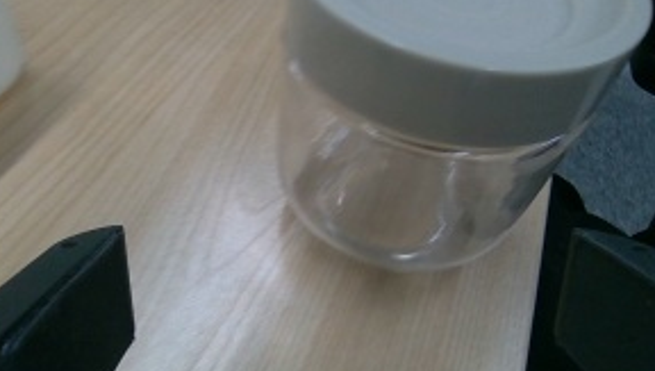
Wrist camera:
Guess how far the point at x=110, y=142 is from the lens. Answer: 18.6 centimetres
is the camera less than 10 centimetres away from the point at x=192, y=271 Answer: no
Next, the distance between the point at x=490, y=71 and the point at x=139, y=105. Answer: 15.1 centimetres
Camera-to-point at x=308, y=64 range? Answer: 11.0 centimetres
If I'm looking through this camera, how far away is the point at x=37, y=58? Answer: 21.3 centimetres
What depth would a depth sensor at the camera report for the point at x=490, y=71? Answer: 9.2 centimetres
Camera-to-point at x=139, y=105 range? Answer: 20.0 centimetres
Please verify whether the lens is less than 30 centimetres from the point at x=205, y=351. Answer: yes
